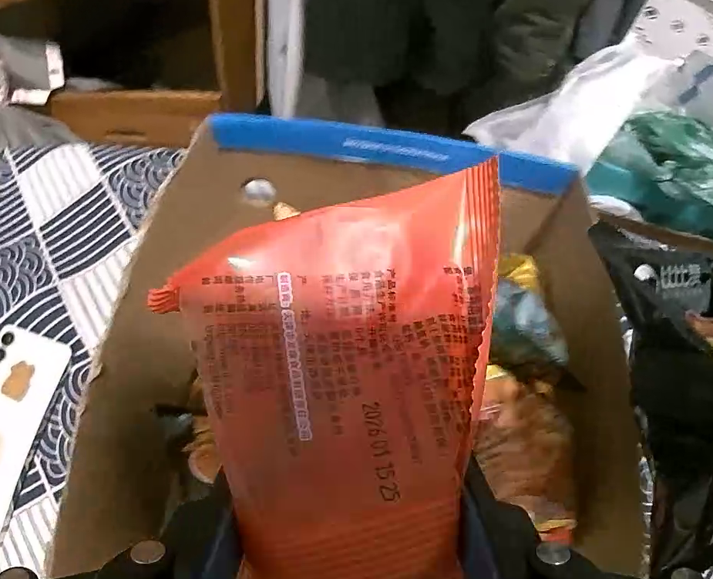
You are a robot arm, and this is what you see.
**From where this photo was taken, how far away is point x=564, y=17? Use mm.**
Estimated at 398 mm.

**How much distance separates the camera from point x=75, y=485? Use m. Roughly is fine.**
The camera is 0.14 m from point x=75, y=485.

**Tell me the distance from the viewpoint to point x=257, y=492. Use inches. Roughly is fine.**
3 in or so.

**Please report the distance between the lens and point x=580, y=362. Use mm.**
Depth: 228 mm.

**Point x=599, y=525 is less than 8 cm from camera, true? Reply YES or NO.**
NO

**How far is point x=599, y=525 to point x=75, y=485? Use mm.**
It's about 223 mm.

